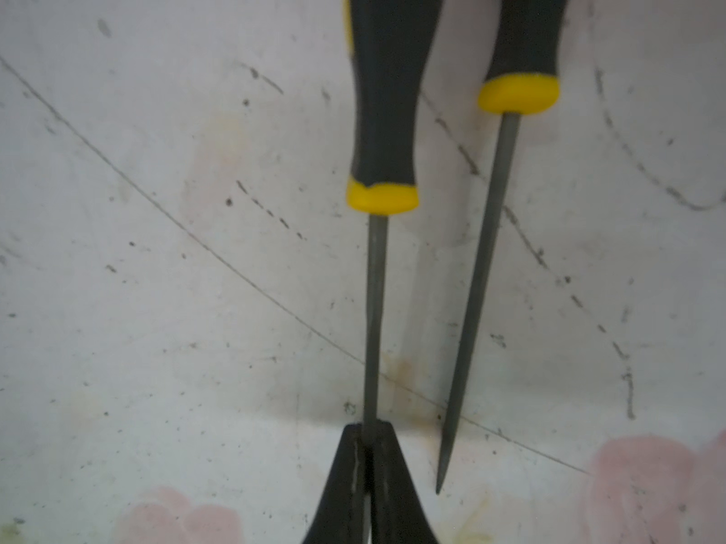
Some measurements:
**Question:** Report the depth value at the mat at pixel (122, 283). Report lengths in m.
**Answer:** 0.090

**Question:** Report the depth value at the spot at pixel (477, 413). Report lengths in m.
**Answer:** 0.101

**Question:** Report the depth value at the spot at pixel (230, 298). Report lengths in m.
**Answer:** 0.091

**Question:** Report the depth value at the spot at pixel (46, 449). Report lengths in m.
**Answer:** 0.111

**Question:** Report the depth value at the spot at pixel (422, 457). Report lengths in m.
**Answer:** 0.107

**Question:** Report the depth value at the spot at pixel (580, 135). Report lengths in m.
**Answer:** 0.074

